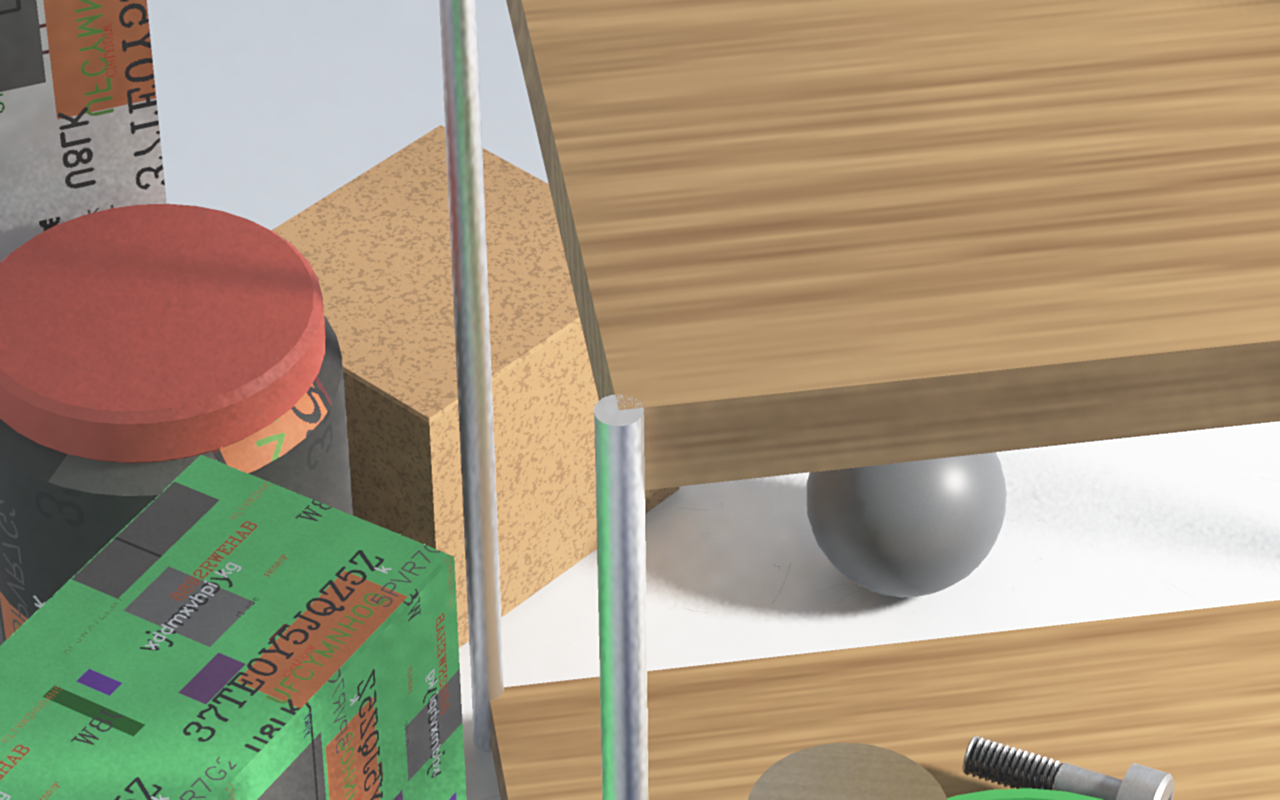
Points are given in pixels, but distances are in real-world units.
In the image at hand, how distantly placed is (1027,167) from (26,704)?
7.91 inches

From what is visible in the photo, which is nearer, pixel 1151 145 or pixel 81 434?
pixel 1151 145

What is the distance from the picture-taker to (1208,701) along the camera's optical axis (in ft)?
3.519

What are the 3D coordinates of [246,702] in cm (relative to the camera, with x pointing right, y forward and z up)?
(-7.0, 77.9, -5.4)

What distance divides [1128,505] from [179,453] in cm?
29.3

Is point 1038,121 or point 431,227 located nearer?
point 1038,121

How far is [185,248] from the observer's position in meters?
1.017

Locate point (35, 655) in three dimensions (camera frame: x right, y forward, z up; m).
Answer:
(-0.109, 0.789, -0.046)

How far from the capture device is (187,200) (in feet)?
8.106

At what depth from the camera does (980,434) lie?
72.8 cm

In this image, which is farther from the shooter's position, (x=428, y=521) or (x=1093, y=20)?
(x=428, y=521)

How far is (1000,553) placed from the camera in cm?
114.2

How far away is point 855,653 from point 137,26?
0.238 meters

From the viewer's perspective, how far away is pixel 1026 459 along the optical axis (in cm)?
117.1

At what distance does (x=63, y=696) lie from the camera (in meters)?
0.781

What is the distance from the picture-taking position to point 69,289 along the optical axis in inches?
39.57

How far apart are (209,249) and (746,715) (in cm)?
17.7
